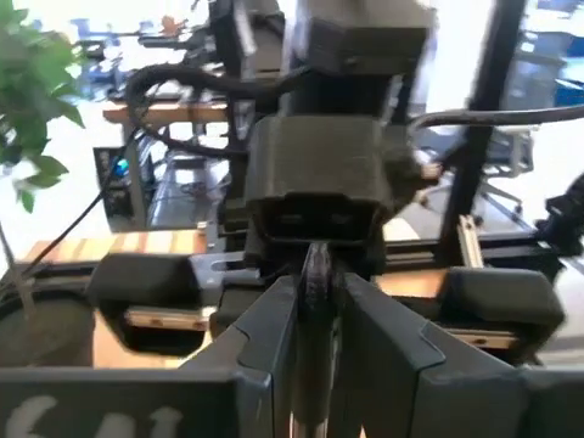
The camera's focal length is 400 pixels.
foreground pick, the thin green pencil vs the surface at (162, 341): No thin green pencil in this image
thin dark pen pixel: (314, 288)
